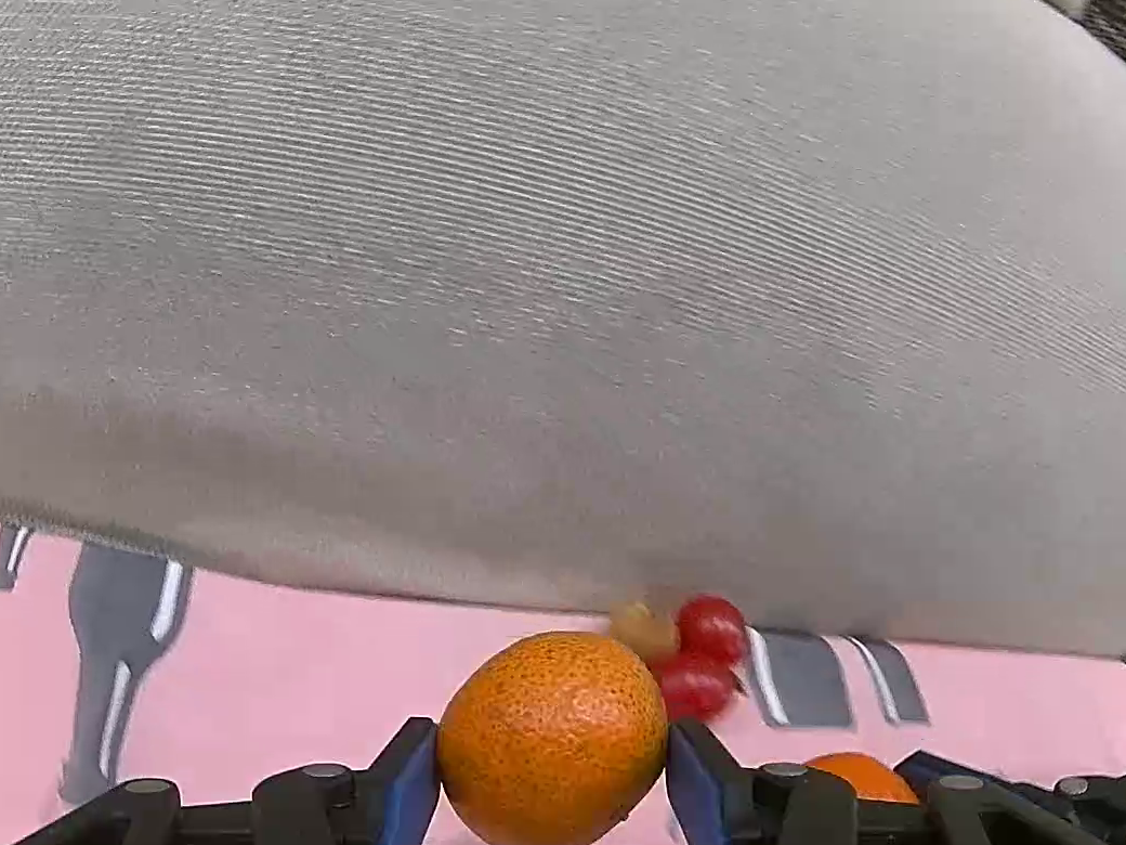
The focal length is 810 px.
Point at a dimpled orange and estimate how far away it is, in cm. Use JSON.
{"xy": [554, 738], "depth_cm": 13.3}
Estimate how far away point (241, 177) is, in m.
0.20
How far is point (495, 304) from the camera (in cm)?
24.0
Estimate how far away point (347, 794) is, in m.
0.10
